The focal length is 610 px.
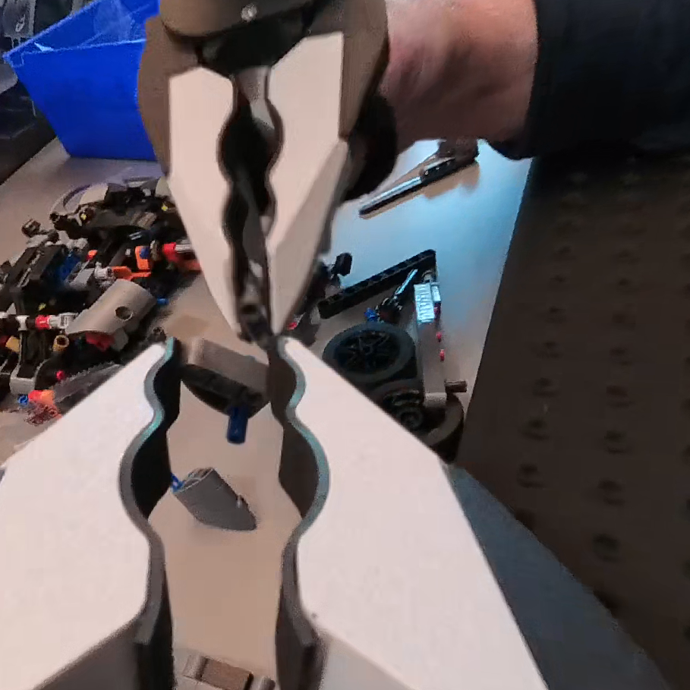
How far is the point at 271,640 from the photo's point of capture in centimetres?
20.6

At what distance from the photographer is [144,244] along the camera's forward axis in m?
0.374

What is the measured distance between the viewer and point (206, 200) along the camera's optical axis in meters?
0.209

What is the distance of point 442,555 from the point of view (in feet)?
0.265

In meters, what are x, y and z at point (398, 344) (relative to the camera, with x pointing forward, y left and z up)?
(0.294, -0.022, -0.001)

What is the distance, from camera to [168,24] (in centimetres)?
23.1

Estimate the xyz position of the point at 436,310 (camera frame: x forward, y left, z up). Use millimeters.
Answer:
(319, -41, 15)

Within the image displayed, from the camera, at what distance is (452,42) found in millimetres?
294

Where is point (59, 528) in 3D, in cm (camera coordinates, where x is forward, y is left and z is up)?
(7.5, 3.9, -2.5)

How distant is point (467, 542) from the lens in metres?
0.083

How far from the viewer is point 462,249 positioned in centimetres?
36.5

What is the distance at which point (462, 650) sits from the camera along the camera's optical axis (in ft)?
0.223
